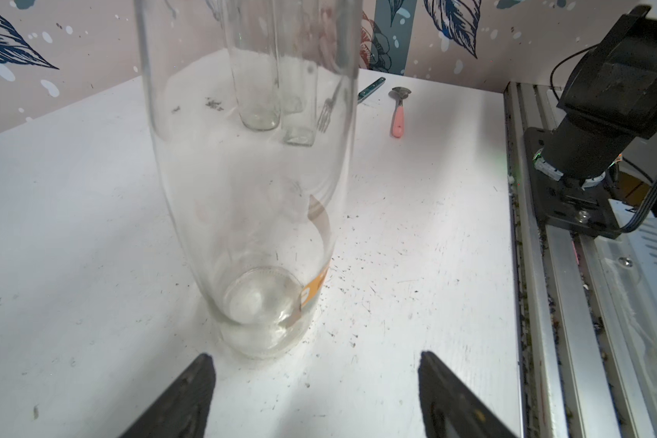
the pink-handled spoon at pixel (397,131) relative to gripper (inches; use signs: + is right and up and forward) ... +5.0, +0.7, +13.6
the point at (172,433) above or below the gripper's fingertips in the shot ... below
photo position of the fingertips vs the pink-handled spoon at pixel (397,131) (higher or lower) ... lower
